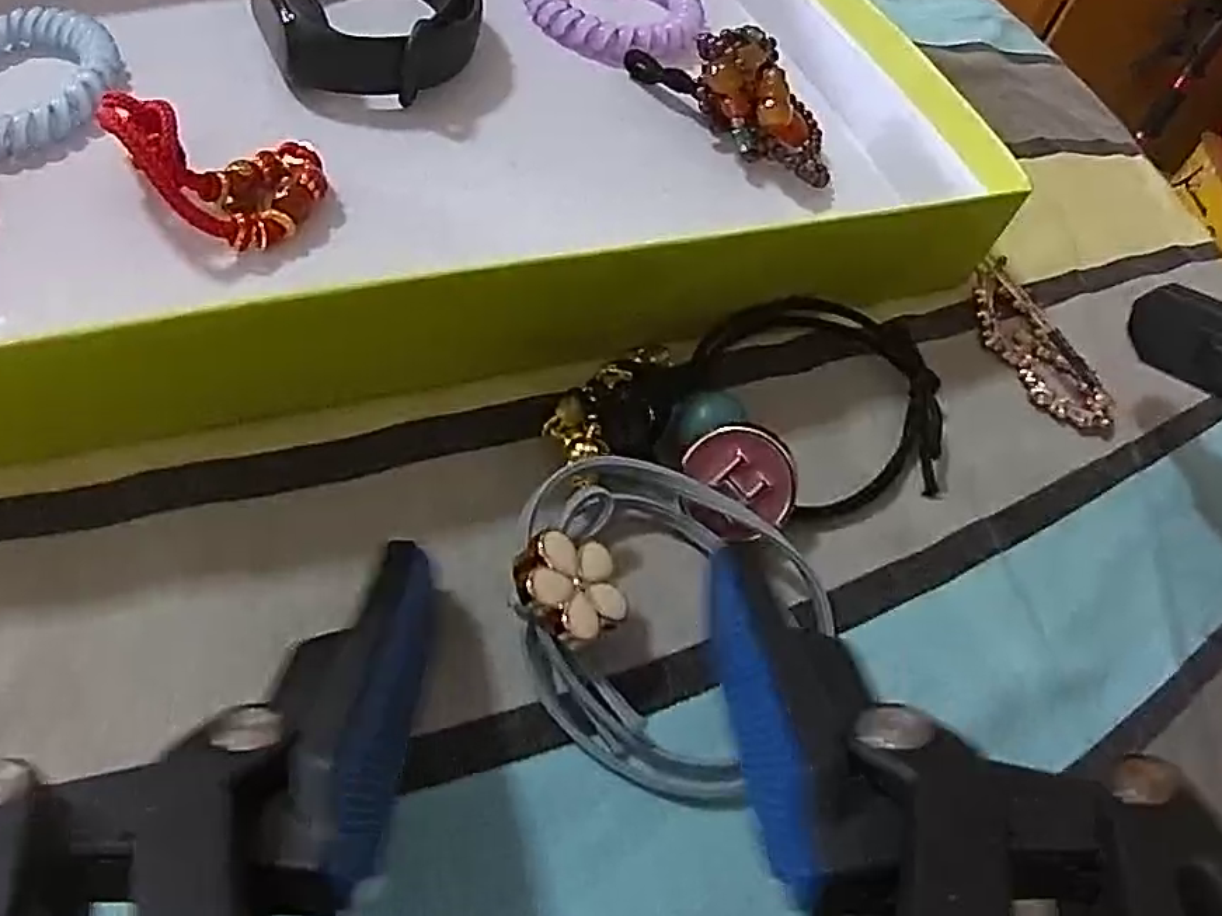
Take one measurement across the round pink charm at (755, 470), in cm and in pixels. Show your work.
Real size: about 1.9 cm
Opposite edges: (700, 436), (796, 495)
Apparent size = sqrt((796 - 700)^2 + (495 - 436)^2) = 113 px
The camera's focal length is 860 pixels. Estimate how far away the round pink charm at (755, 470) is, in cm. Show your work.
Distance from the camera = focal length * real size / apparent size = 860 * 1.9 / 113 = 14.5 cm
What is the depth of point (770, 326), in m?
0.172
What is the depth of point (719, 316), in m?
0.162
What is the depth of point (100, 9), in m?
0.192
